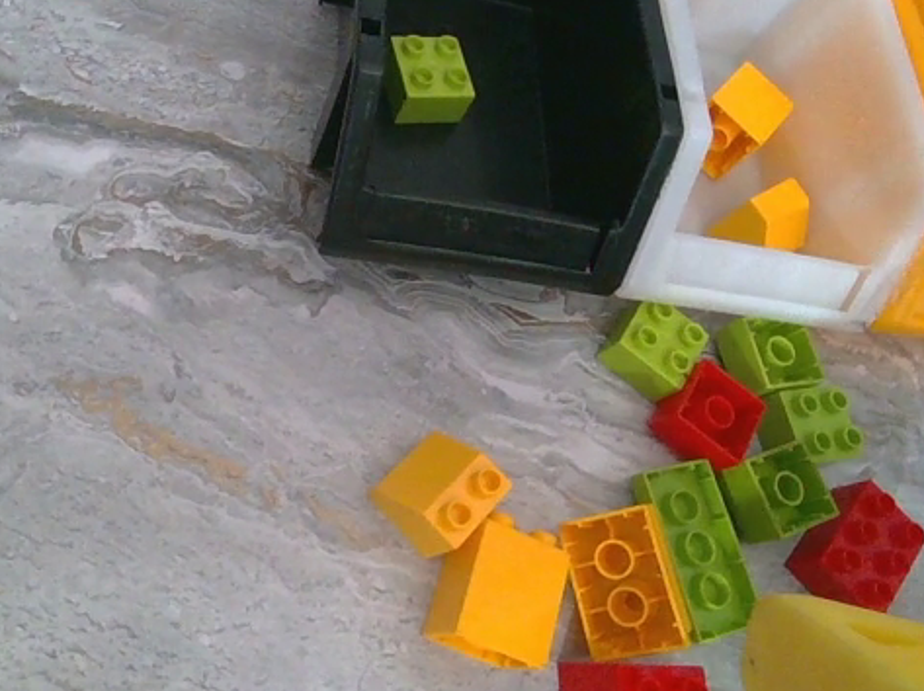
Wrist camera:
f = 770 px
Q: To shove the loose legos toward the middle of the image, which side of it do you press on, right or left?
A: right
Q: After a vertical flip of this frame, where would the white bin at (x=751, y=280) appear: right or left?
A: right
